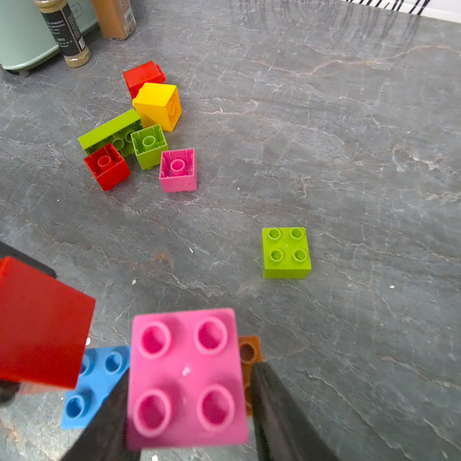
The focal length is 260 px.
EE-frame delta to the lime brick at x=150, y=143 (millimeters; positive means right and up and forward) = (-51, +44, +210)
the blue brick at x=106, y=362 observed depth (millimeters) = 122
measured fingertip distance to the pink brick at x=186, y=383 (millimeters) = 28
